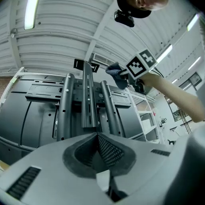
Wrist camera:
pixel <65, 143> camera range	6.3cm
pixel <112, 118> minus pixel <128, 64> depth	9.5cm
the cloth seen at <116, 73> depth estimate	26.6cm
